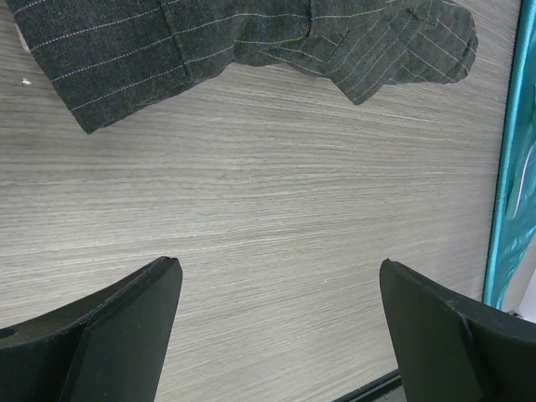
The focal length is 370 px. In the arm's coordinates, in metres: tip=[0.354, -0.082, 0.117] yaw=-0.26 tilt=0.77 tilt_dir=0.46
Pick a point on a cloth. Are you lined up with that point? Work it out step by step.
Cloth: at (120, 53)
Going straight down, the gripper lands at: (182, 195)
Gap right in the image ≈ -0.036 m
Gap up in the image ≈ 0.080 m
Image right, in the arm's axes = (cos(yaw), sin(yaw)) = (cos(-0.26), sin(-0.26)) = (0.966, -0.257)
Image up, in the arm's axes = (-sin(yaw), cos(yaw)) = (0.257, 0.966)
Move = gap right × image right + gap up × image up = -0.036 × (0.966, -0.257) + 0.080 × (0.257, 0.966) = (-0.014, 0.087) m
Goal = tip + move = (0.354, -0.082) + (-0.014, 0.087) = (0.340, 0.005) m
Length of the move = √((-0.014)² + 0.087²) = 0.088 m
Lined up (within 0.02 m)? 0.088 ≥ 0.02, so no
